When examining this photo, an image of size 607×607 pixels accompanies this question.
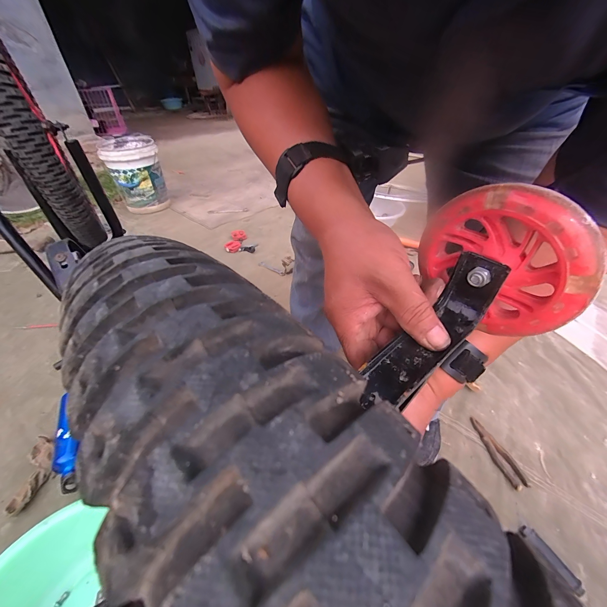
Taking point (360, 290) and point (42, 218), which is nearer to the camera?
point (360, 290)

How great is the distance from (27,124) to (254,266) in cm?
92.4

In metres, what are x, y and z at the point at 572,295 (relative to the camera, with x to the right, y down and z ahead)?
(0.165, -0.005, 0.166)

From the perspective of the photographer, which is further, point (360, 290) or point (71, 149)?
point (71, 149)

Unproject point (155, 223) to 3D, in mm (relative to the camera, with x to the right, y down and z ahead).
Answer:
(-853, -460, 1552)

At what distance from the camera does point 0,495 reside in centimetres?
59.6

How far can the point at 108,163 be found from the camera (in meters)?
1.40

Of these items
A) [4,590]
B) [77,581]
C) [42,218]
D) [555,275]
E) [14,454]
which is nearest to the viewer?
[555,275]

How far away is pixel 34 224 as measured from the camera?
153.2cm

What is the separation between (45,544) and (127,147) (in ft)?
5.78

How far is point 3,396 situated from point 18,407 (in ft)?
0.27

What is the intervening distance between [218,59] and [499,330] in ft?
1.07

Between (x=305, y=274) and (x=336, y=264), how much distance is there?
1.233 ft

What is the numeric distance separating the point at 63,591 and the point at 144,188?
5.480ft

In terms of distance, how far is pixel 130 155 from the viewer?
57.68 inches

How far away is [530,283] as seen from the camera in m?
0.18

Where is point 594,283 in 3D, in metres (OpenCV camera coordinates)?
(0.168, -0.011, 0.156)

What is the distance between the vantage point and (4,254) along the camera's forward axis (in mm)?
1374

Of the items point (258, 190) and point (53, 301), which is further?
point (258, 190)

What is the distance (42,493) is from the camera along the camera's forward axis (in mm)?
594

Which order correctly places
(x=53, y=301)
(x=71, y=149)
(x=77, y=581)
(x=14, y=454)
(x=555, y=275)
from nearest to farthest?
(x=555, y=275)
(x=77, y=581)
(x=71, y=149)
(x=14, y=454)
(x=53, y=301)

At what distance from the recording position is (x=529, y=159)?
351 mm

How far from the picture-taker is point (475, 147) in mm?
376
